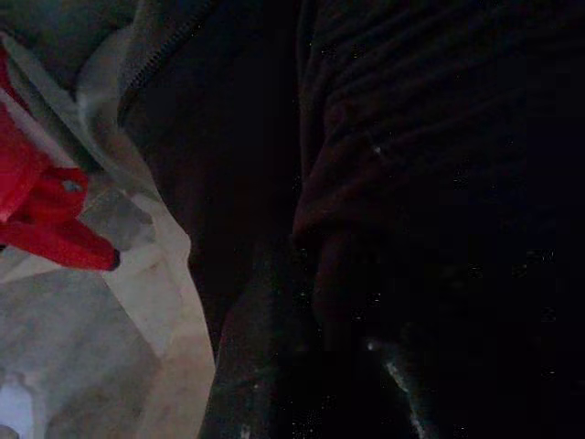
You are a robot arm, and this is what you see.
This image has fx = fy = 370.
What depth would a depth sensor at the camera report for point (112, 264)? Round it.
approximately 0.61 m
Does point (185, 85) lie farther from the camera than point (132, 253)?
no
What's the distance from my viewpoint to point (116, 414)? Round it.
approximately 0.70 m
Identify whichever of point (61, 57) and point (402, 91) lies farther from the camera.
point (61, 57)
What depth would a depth sensor at the camera report for point (107, 254)? Round it.
approximately 0.60 m
Distance of point (185, 85) relative to point (132, 253)? Round it.
approximately 0.89 m
